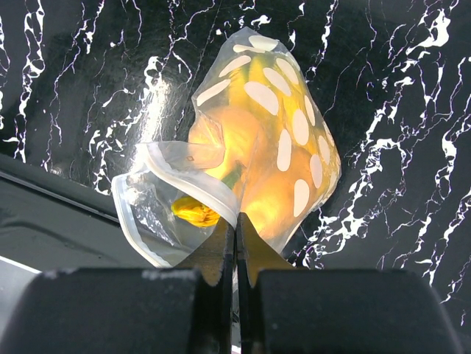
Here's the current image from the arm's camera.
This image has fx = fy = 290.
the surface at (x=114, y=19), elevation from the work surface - 0 millimeters
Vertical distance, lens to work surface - 380 millimeters
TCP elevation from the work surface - 239 millimeters
